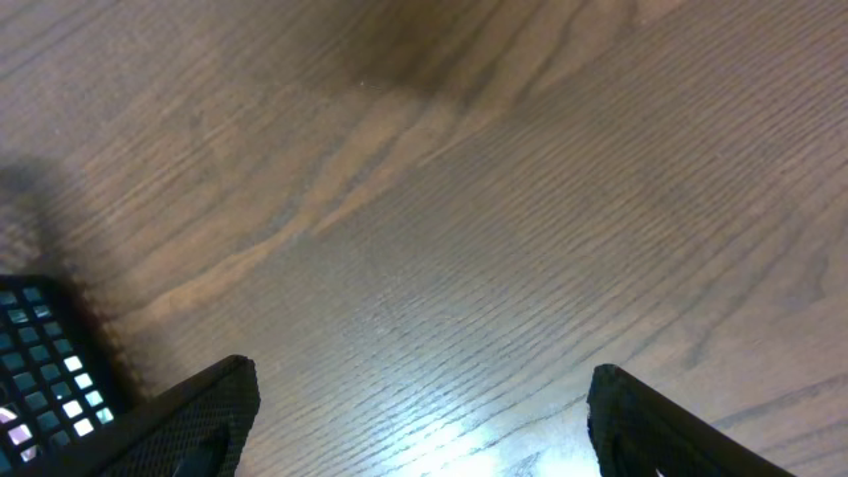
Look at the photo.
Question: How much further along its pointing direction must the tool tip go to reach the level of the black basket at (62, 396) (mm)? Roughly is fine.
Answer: Only counting the approach direction, the black basket at (62, 396) is forward of the fingertip plane by 106 mm.

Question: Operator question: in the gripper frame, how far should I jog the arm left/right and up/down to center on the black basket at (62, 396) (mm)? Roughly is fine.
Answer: To center the black basket at (62, 396) on the tool axis, the gripper moves 201 mm left and 109 mm down.

